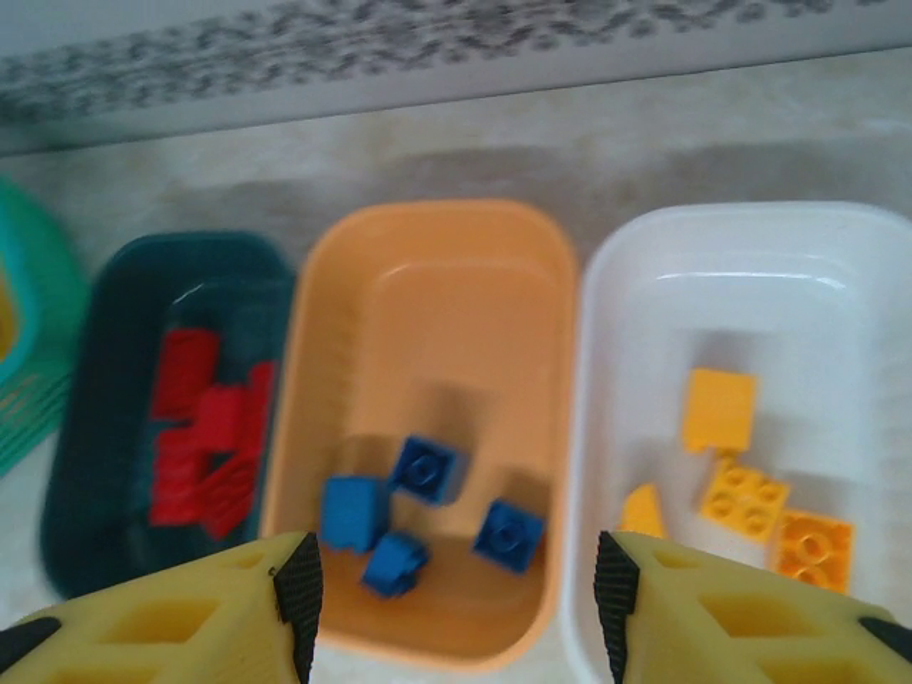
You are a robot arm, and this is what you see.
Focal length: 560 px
### Were the orange lego at [815, 542] dragged directly toward the gripper, would it drift left or right in this view?
Left.

### Suppose the robot picks up the blue lego at [508, 540], then the orange lego at [815, 542]. Which way does its hand move between the picks, left or right?
Right.

